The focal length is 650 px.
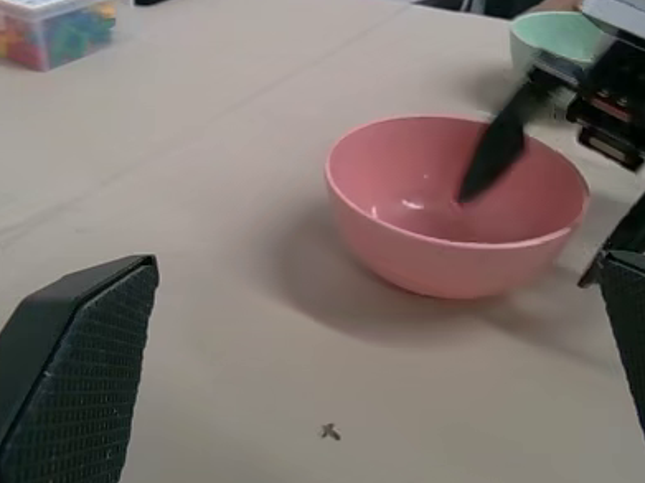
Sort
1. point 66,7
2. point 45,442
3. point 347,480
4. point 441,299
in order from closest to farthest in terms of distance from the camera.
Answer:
point 45,442 → point 347,480 → point 441,299 → point 66,7

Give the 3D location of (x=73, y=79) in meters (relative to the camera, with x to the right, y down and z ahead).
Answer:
(-0.216, -0.141, 0.556)

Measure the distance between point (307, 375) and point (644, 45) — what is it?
20.0cm

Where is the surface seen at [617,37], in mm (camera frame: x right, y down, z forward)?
(130, -90, 282)

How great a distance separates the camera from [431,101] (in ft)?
1.772

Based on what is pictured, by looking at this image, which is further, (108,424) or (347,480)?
(347,480)

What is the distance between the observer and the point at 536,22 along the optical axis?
56.2cm

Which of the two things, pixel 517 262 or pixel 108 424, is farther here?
pixel 517 262

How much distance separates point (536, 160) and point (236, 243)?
0.551 ft

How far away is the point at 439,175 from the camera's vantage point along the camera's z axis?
1.243 ft

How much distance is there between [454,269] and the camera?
30.1cm

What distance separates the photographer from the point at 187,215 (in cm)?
38.3

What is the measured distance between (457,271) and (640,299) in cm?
21.3

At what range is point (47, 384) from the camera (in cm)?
6.5

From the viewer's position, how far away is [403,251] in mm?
301

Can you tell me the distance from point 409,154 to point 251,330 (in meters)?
0.146

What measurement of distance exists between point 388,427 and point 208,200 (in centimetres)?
19.1

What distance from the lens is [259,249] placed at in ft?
1.160

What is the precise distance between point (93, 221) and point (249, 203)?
0.299 ft

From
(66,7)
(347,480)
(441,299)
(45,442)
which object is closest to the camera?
(45,442)

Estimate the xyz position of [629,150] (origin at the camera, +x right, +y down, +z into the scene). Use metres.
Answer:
(0.145, -0.043, 0.305)

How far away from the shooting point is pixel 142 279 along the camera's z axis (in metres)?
0.098

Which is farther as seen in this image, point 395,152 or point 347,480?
point 395,152
